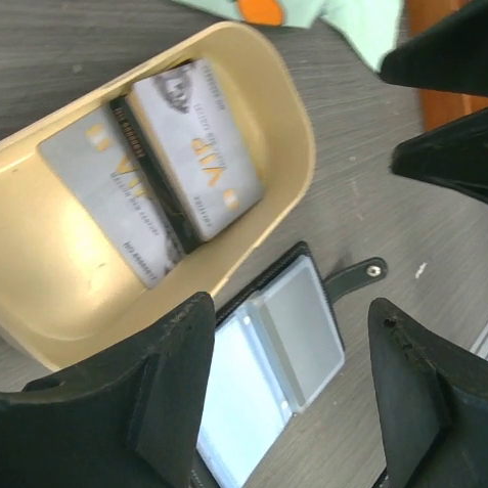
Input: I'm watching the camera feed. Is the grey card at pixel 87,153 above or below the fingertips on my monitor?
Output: In the picture, the grey card at pixel 87,153 is above the fingertips.
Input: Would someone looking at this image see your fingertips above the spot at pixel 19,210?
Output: No.
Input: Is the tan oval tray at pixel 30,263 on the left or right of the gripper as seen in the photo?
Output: I'm going with left.
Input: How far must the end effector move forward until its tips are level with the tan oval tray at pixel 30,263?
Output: It's 3.3cm.
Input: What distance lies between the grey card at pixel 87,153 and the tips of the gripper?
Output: My estimate: 12.3cm.
